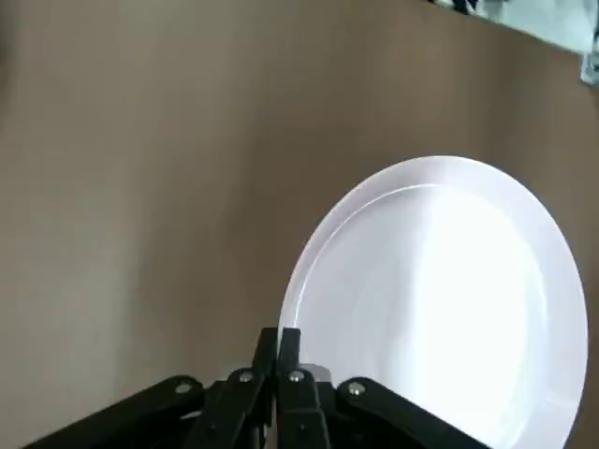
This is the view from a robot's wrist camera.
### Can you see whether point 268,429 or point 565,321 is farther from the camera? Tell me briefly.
Out of point 268,429 and point 565,321, the one further from the camera is point 565,321.

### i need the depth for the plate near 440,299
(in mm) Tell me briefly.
The plate near 440,299 lies at roughly 193 millimeters from the camera.

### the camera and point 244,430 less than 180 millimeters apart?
yes

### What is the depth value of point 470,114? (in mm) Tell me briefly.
From the lens, point 470,114 is about 470 millimeters away.

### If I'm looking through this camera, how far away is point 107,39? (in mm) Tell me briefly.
Point 107,39 lies at roughly 347 millimeters from the camera.

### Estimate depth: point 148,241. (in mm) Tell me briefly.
Point 148,241 sits 367 millimeters from the camera.

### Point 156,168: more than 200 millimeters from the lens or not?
yes

